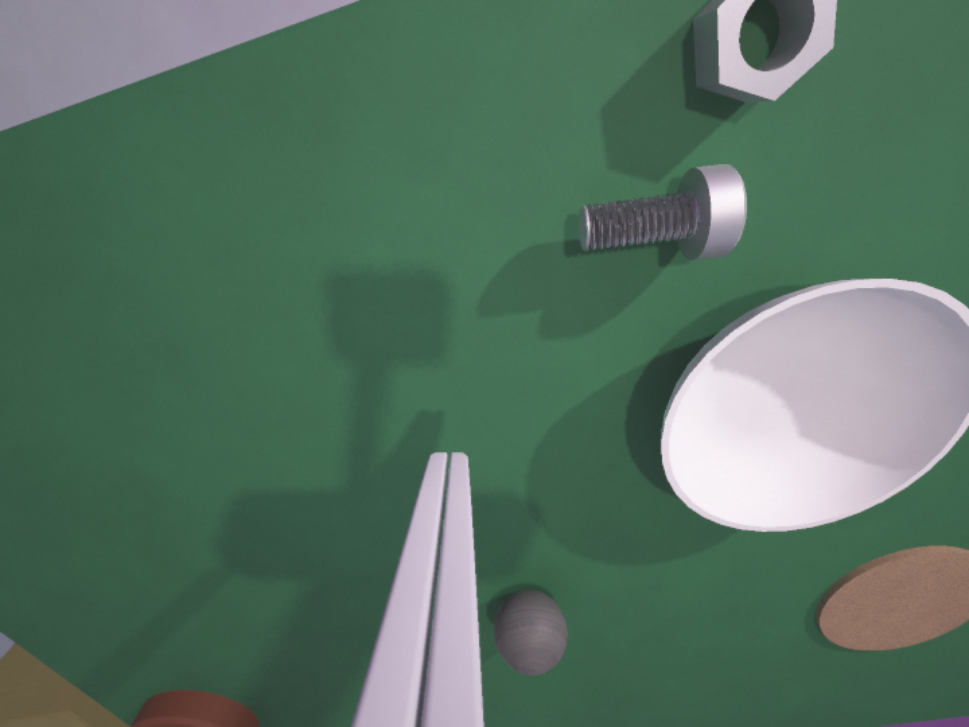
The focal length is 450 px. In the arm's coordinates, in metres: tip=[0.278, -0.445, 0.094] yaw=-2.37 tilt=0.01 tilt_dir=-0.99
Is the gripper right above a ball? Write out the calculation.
Ball: at (530, 632)
Where the gripper would land: (460, 352)
Gap right in the picture ≈ 0.038 m
Gap up in the picture ≈ -0.154 m
Picture right, in the arm's axes = (cos(yaw), sin(yaw)) = (cos(-2.37), sin(-2.37)) = (-0.717, -0.697)
Picture up, in the arm's axes = (-sin(yaw), cos(yaw)) = (0.697, -0.717)
Move = gap right · picture right + gap up · picture up = 0.038 · (-0.717, -0.697) + (-0.154) · (0.697, -0.717) = (-0.135, 0.084) m
New position = tip + move = (0.278, -0.445) + (-0.135, 0.084) = (0.143, -0.361) m
Distance to move = √((-0.135)² + 0.084²) = 0.159 m
Lined up (within 0.02 m)? 0.159 ≥ 0.02, so no
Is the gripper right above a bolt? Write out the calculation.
Bolt: at (674, 217)
Where the gripper would land: (460, 352)
Gap right in the picture ≈ 0.073 m
Gap up in the picture ≈ 0.063 m
Picture right, in the arm's axes = (cos(yaw), sin(yaw)) = (cos(-2.37), sin(-2.37)) = (-0.717, -0.697)
Picture up, in the arm's axes = (-sin(yaw), cos(yaw)) = (0.697, -0.717)
Move = gap right · picture right + gap up · picture up = 0.073 · (-0.717, -0.697) + 0.063 · (0.697, -0.717) = (-0.008, -0.096) m
New position = tip + move = (0.278, -0.445) + (-0.008, -0.096) = (0.270, -0.541) m
Distance to move = √((-0.008)² + (-0.096)²) = 0.096 m
Lined up (within 0.02 m)? 0.096 ≥ 0.02, so no
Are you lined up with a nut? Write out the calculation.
Nut: at (785, 58)
Where the gripper would land: (460, 352)
Gap right in the picture ≈ 0.100 m
Gap up in the picture ≈ 0.107 m
Picture right, in the arm's axes = (cos(yaw), sin(yaw)) = (cos(-2.37), sin(-2.37)) = (-0.717, -0.697)
Picture up, in the arm's axes = (-sin(yaw), cos(yaw)) = (0.697, -0.717)
Move = gap right · picture right + gap up · picture up = 0.100 · (-0.717, -0.697) + 0.107 · (0.697, -0.717) = (0.003, -0.146) m
New position = tip + move = (0.278, -0.445) + (0.003, -0.146) = (0.281, -0.591) m
Distance to move = √(0.003² + (-0.146)²) = 0.146 m
Lined up (within 0.02 m)? 0.146 ≥ 0.02, so no
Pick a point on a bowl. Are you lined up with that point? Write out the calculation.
Bowl: at (818, 404)
Where the gripper would land: (460, 352)
Gap right in the picture ≈ 0.165 m
Gap up in the picture ≈ -0.022 m
Picture right, in the arm's axes = (cos(yaw), sin(yaw)) = (cos(-2.37), sin(-2.37)) = (-0.717, -0.697)
Picture up, in the arm's axes = (-sin(yaw), cos(yaw)) = (0.697, -0.717)
Move = gap right · picture right + gap up · picture up = 0.165 · (-0.717, -0.697) + (-0.022) · (0.697, -0.717) = (-0.134, -0.099) m
New position = tip + move = (0.278, -0.445) + (-0.134, -0.099) = (0.144, -0.544) m
Distance to move = √((-0.134)² + (-0.099)²) = 0.167 m
Lined up (within 0.02 m)? 0.167 ≥ 0.02, so no
